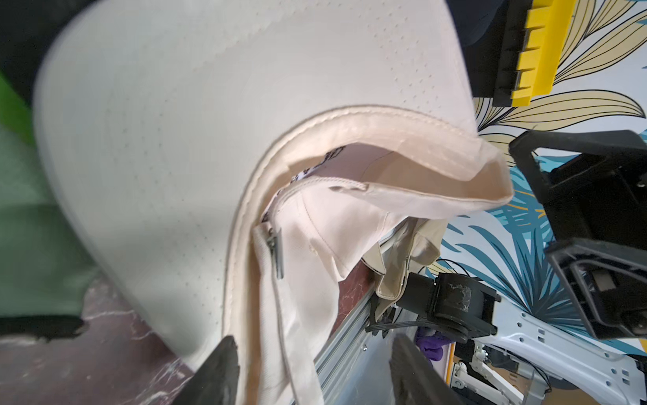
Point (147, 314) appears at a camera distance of 3.6 inches.
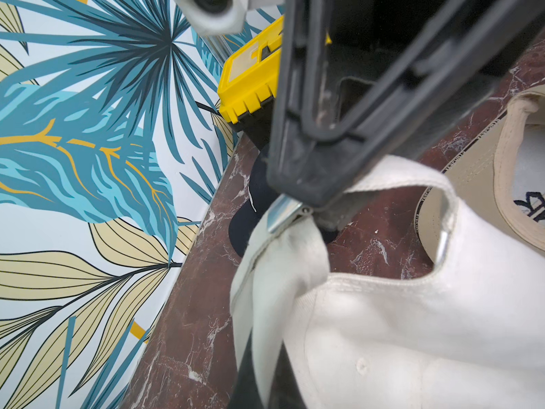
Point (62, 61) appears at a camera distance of 15.6 inches.
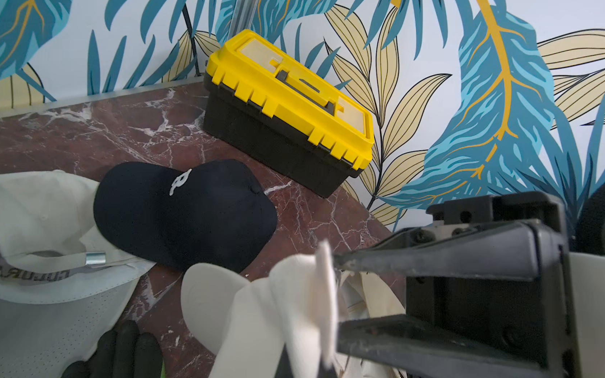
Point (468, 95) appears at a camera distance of 20.3 inches.
